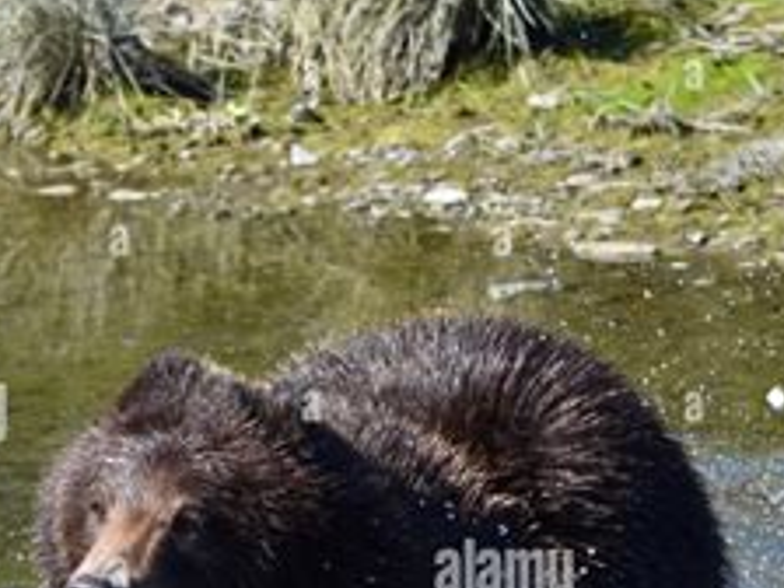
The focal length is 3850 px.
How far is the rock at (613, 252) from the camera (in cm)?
1323.4
